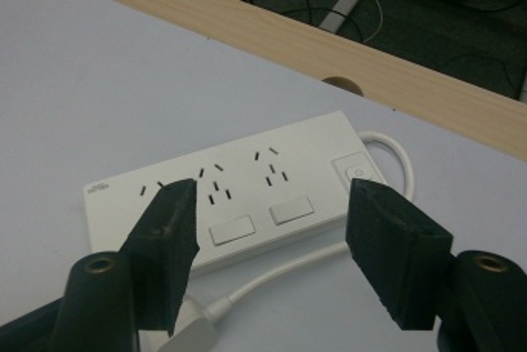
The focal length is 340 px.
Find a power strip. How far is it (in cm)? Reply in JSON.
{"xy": [272, 177], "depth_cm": 24.6}
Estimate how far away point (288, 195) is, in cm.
23.9
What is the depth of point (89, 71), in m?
0.330
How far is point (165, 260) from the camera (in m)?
0.072
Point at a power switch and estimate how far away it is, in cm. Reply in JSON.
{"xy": [294, 209], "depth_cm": 23.3}
